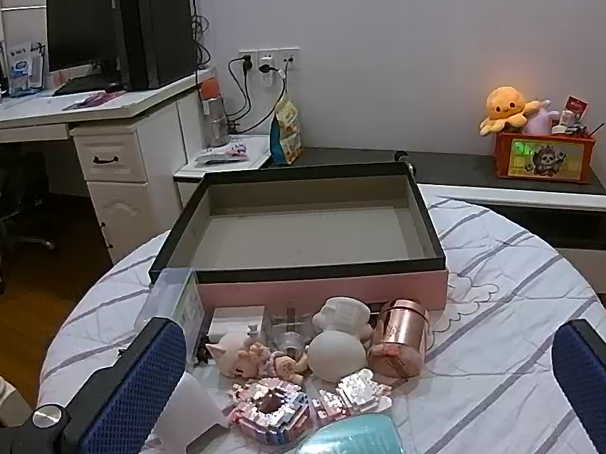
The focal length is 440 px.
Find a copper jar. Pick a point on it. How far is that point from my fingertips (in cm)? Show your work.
Where the fingertips would meet: at (370, 320), depth: about 12.9 cm
Copper jar: at (400, 339), depth: about 32.5 cm
Forward = object depth - fingertip depth = 32.5 - 12.9 = 19.6 cm
Right of the fingertips: about 2.5 cm
Down from the fingertips: about 7.0 cm
Straight-line distance = sqrt(forward^2 + right^2 + down^2) = sqrt(19.6^2 + 2.5^2 + 7.0^2) = 21.0 cm
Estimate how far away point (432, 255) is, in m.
0.43
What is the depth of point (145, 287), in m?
0.43
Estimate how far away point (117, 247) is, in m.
1.44
